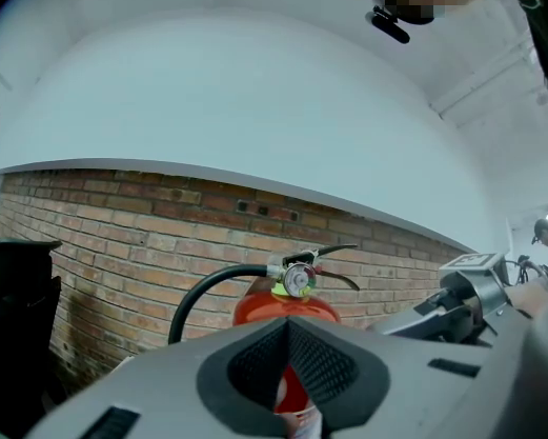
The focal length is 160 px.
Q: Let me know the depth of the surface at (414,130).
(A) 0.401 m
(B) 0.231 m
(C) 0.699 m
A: C
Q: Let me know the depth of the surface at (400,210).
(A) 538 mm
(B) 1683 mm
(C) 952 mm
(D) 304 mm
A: A
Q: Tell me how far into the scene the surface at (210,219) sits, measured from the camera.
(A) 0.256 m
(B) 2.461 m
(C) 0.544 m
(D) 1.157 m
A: C
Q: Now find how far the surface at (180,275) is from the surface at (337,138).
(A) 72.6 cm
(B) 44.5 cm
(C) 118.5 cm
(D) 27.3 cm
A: A
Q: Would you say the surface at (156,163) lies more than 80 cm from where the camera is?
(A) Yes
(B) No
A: B
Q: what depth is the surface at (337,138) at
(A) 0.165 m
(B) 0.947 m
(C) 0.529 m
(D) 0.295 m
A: C
